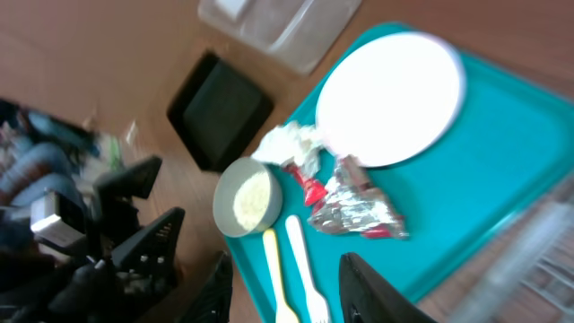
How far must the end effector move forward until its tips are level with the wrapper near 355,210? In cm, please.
20.7
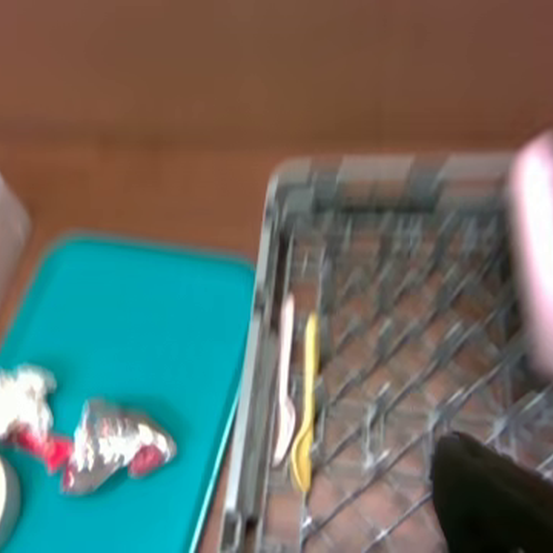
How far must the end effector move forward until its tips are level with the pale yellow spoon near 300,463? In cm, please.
26.8
